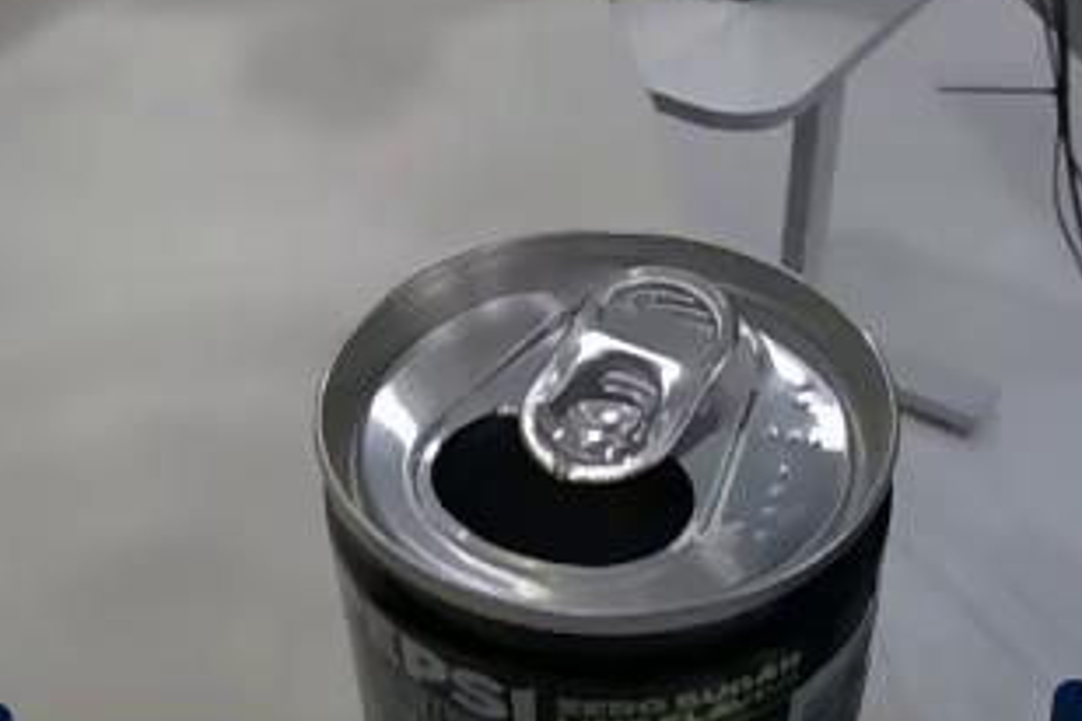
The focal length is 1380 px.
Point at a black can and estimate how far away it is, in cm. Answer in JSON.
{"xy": [611, 687], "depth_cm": 11.0}
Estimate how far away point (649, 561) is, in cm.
11.2
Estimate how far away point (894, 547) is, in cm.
133.1
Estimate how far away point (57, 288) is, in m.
0.318
